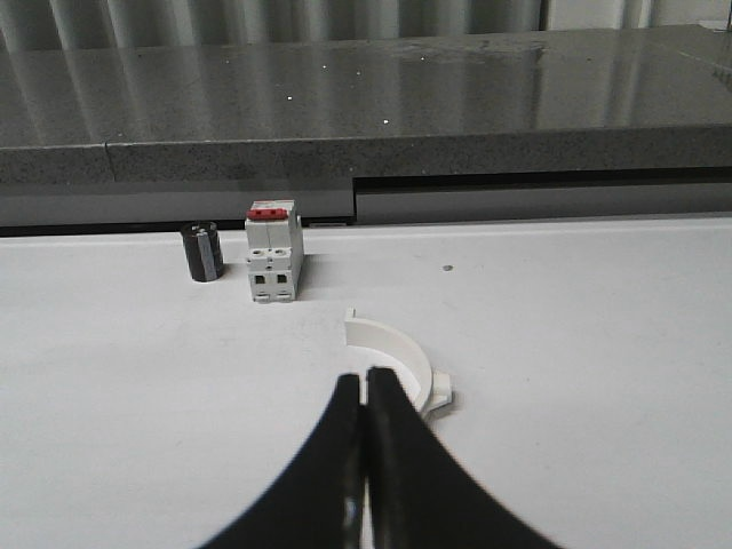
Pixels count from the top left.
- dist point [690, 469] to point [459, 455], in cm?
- around 12.1 cm
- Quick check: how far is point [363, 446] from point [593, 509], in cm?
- around 24.6 cm
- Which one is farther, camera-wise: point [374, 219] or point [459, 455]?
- point [374, 219]
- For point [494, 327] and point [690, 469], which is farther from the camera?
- point [494, 327]
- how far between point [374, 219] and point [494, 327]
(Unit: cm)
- around 20.4 cm
